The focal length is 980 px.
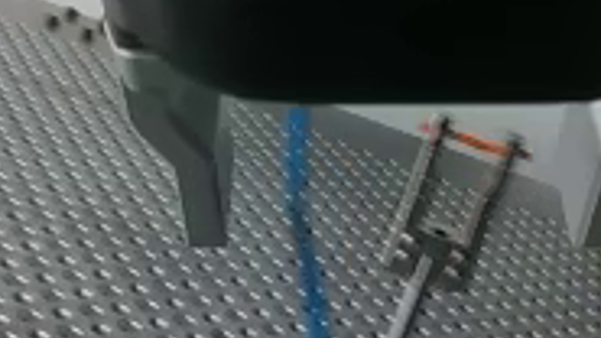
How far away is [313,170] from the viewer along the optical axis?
0.66 m

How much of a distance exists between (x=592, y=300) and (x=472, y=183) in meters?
0.14

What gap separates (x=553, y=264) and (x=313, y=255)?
0.577 ft

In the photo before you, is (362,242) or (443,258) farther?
(362,242)

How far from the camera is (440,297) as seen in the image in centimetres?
55.8

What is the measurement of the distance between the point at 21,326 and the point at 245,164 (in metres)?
0.23

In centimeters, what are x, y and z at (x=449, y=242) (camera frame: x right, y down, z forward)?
(5.4, 2.6, 35.2)

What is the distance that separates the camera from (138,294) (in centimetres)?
48.6

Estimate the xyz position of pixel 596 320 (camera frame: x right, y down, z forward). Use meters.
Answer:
(0.176, 0.090, 0.582)

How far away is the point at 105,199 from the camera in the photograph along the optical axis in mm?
560

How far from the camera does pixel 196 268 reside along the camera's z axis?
521mm

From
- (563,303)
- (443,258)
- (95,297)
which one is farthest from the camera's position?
(563,303)

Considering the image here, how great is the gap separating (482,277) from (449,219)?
0.230 feet

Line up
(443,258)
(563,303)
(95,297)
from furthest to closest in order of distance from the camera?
(563,303), (95,297), (443,258)

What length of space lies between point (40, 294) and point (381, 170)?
0.29 m

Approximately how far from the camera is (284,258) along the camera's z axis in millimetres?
552

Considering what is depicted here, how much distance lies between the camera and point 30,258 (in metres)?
0.49

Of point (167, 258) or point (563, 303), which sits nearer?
point (167, 258)

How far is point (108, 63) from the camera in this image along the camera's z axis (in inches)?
28.82

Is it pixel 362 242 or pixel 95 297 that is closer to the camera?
pixel 95 297

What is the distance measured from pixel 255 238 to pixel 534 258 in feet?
0.63

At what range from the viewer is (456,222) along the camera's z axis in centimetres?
64.9

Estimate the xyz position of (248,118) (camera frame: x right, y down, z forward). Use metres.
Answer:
(-0.037, -0.036, 0.707)
